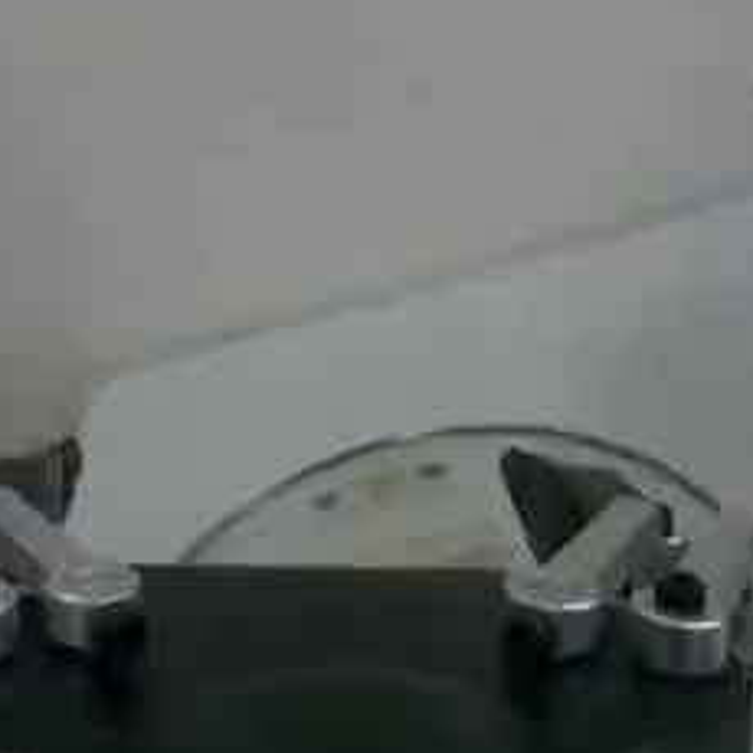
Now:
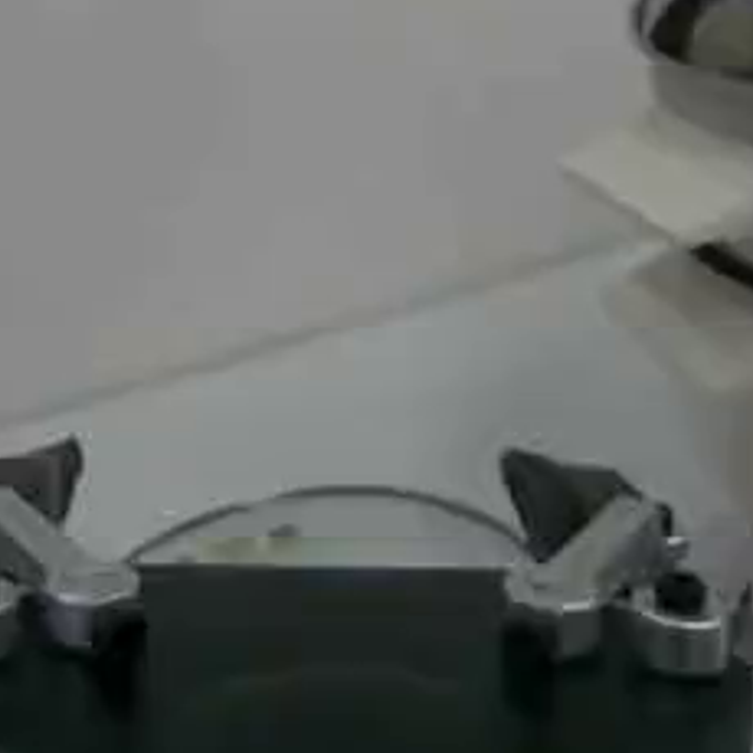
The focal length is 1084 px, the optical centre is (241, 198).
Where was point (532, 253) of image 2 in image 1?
[687, 194]
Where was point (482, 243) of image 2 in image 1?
[636, 183]
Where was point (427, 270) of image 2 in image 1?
[576, 209]
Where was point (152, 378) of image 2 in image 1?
[291, 313]
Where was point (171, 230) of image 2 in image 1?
[315, 165]
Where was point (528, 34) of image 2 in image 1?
out of view
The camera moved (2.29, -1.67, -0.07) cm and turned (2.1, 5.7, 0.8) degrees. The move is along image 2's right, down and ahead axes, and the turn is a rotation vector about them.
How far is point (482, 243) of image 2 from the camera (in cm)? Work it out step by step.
Match in image 1: (636, 183)
Lens distortion: small
Without the rotation = (636, 183) rotated by (-2.1, -5.7, -0.8) degrees = (518, 218)
Shift in x = 518 - 482 = 36 px
Pixels from centre = 518 - 241 = 277 px
Depth = (focal length · move right - pixels from centre · move ahead) / shift = (1084 · 2.29 - 277 · (-0.07)) / 36 = (2482.36 - (-19.39)) / 36 = 2501.75 / 36 = 69.5 cm
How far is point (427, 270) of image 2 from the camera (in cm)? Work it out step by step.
Match in image 1: (576, 209)
Lens distortion: small
Without the rotation = (576, 209) rotated by (-2.1, -5.7, -0.8) degrees = (462, 244)
Shift in x = 462 - 427 = 35 px
Pixels from centre = 462 - 241 = 221 px
Depth = (focal length · move right - pixels from centre · move ahead) / shift = (1084 · 2.29 - 221 · (-0.07)) / 35 = (2482.36 - (-15.47)) / 35 = 2497.83 / 35 = 71.4 cm
